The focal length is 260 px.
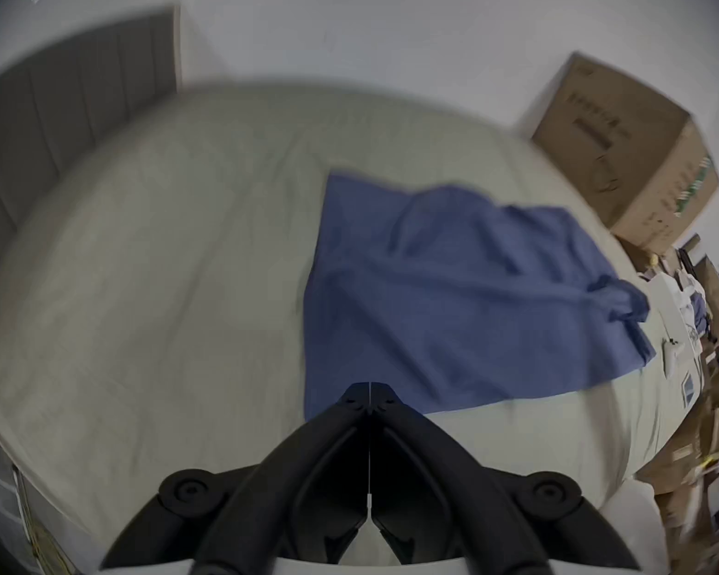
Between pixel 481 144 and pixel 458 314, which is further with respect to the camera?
pixel 481 144

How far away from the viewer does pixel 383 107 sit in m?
0.491

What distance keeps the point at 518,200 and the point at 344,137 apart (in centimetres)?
32.2

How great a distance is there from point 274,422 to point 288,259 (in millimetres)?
143

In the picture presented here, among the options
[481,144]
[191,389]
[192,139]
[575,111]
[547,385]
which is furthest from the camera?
[575,111]

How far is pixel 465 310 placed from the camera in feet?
0.800

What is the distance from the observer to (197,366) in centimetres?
17.5

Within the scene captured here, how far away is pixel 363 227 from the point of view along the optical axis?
10.89 inches

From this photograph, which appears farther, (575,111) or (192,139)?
(575,111)

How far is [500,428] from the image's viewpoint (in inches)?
7.37

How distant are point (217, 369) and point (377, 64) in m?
1.002

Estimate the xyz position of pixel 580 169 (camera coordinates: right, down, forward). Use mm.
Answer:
(774, -405, 633)

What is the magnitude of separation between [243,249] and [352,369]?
0.498ft

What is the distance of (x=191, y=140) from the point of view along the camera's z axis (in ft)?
1.056

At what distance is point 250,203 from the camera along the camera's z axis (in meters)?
0.269

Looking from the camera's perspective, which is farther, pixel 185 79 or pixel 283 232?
pixel 185 79

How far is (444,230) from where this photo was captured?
0.298m

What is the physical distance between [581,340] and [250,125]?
0.596m

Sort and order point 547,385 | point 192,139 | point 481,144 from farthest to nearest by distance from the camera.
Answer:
1. point 481,144
2. point 192,139
3. point 547,385

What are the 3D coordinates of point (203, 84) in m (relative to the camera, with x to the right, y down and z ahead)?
(-0.425, -0.526, 0.470)

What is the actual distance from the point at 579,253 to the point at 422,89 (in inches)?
32.04

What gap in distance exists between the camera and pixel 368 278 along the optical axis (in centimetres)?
23.6

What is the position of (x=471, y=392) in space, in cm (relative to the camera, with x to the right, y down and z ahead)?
(9.4, 9.0, 19.8)
